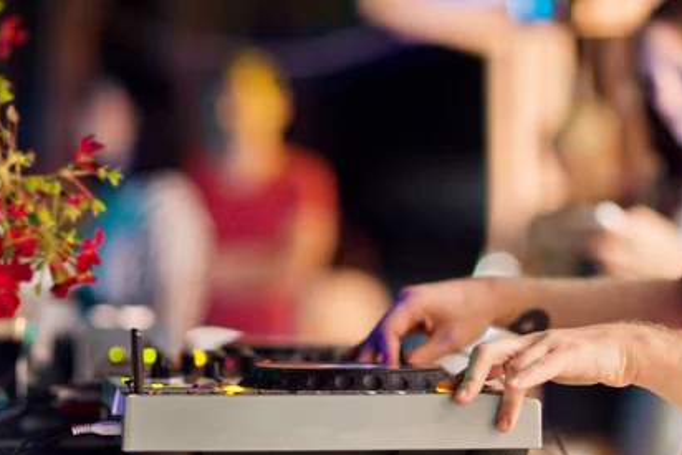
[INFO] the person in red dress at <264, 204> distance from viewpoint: 4.9 metres
